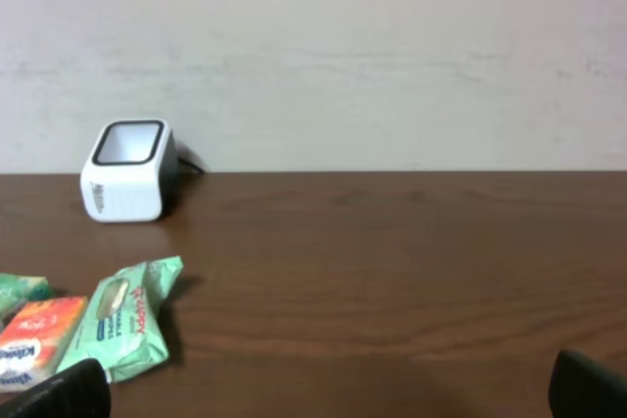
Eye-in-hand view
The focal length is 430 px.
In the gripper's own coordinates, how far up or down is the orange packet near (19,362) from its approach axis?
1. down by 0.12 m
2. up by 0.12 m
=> 1.
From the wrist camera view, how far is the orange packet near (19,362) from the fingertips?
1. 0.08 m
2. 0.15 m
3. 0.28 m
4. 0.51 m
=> 3.
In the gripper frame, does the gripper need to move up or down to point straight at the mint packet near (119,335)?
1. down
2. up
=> 1.
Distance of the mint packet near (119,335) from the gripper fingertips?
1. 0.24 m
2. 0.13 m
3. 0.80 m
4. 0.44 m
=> 1.
